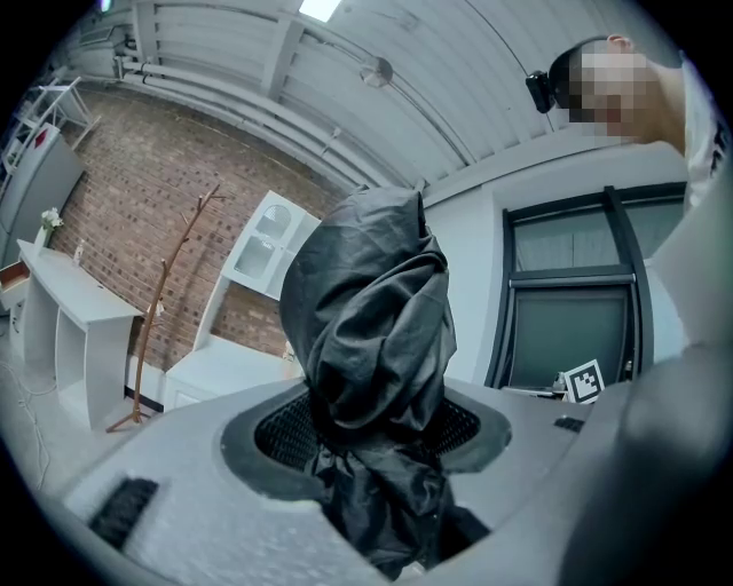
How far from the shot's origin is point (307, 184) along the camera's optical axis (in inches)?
57.92

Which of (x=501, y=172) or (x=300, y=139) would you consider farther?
(x=300, y=139)

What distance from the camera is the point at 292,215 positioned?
1.098 metres

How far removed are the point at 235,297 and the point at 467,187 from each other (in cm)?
219.2

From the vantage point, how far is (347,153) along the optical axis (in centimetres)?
119.5

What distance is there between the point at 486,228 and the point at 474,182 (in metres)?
0.558

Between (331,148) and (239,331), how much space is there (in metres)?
1.710

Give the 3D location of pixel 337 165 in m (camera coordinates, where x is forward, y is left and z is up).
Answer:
(1.346, 0.246, 1.143)

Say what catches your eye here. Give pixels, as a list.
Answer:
- umbrella (367, 365)

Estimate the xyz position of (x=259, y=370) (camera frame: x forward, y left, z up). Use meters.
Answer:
(1.021, 0.720, -0.537)

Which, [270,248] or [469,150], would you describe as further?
[469,150]

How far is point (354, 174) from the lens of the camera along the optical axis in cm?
141.2

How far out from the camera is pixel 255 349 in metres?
1.211

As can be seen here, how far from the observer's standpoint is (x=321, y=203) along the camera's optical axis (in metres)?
1.551

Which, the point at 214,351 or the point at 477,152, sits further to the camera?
the point at 477,152

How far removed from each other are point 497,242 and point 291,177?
1831 mm

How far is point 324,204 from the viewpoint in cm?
157.0

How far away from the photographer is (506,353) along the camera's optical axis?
0.891 m
